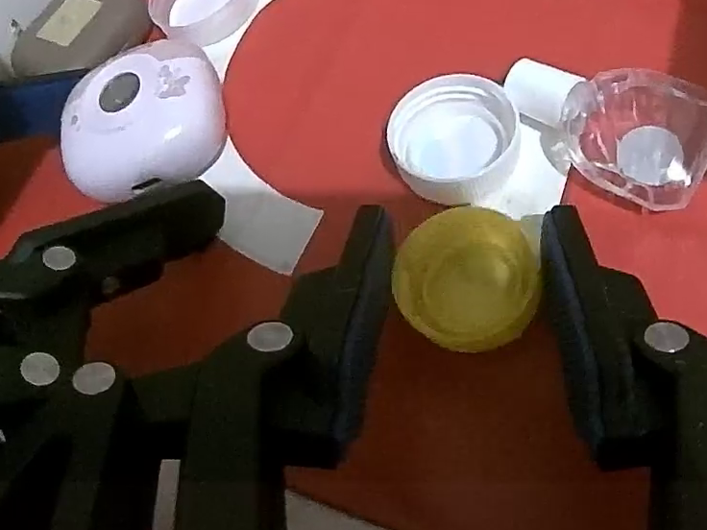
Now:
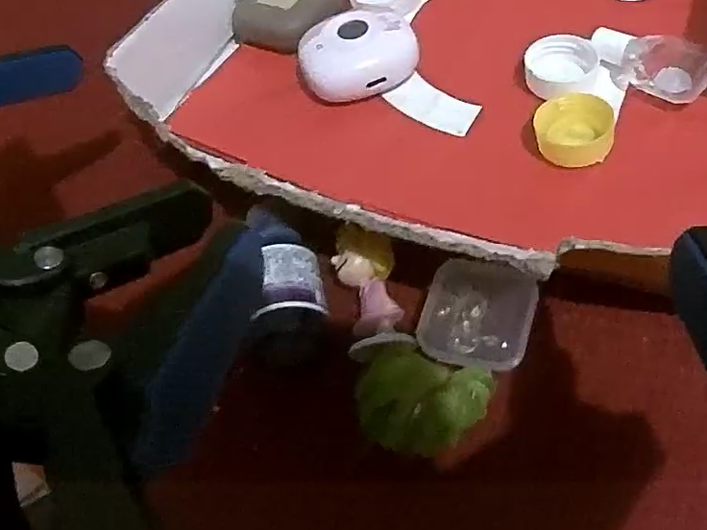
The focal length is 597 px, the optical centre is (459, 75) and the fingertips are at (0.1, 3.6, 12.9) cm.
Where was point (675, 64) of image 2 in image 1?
[654, 121]
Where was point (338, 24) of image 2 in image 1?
[104, 81]
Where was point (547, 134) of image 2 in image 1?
[422, 290]
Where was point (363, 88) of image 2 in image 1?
[130, 194]
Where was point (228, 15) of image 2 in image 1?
[8, 56]
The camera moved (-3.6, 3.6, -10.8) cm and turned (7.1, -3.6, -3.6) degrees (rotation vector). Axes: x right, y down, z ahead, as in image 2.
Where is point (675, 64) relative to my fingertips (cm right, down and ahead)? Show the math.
In image 1: (654, 121)
Lens distortion: small
Corrected for the turn = (654, 121) rotated by (-7.1, 3.6, 3.6) degrees = (695, 212)
Shift in y = 212 - 64 = 148 px
Pixels from centre = 212 - 75 = 137 px
Depth = (focal length × move down - pixels from centre × move ahead) / shift = (597 × 3.6 - 137 × (-10.8)) / 148 = (2149.2 - (-1479.6)) / 148 = 3628.8 / 148 = 24.5 cm
Right of the camera ≈ 9.3 cm
Down from the camera ≈ -0.5 cm
From the fingertips = (right, down, depth) - fingertips = (9.3, -0.5, 24.5) - (0.1, 3.6, 12.9) = (9.2, -4.1, 11.6) cm
Between the fingers? no
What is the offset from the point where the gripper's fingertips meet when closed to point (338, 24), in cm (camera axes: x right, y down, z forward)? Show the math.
In image 1: (104, 81)
Lens distortion: too large to triangulate
Depth ≈ 25.7 cm
Right of the camera = (x - centre x) × depth / focal length = (338 - 459) × 25.7 / 597 = -5.2 cm
Down from the camera = (y - centre y) × depth / focal length = (24 - 75) × 25.7 / 597 = -2.2 cm
From the fingertips = (right, down, depth) - fingertips = (-5.2, -2.2, 25.7) - (0.1, 3.6, 12.9) = (-5.3, -5.8, 12.8) cm
Between the fingers? no
